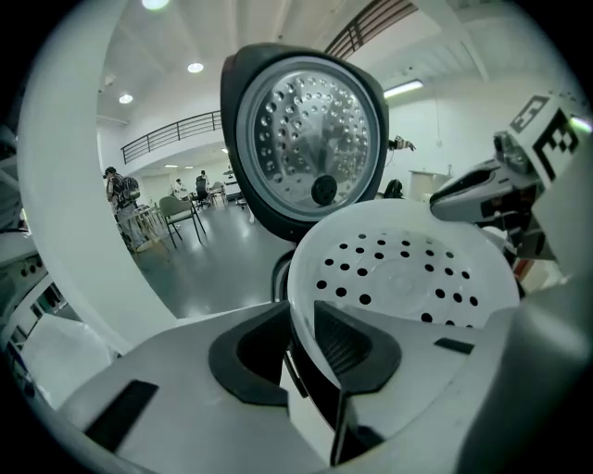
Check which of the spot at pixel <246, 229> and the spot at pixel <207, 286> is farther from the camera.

The spot at pixel <246, 229>

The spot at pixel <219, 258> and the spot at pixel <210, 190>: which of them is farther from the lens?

The spot at pixel <210, 190>

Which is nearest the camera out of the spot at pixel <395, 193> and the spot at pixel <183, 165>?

The spot at pixel <395, 193>

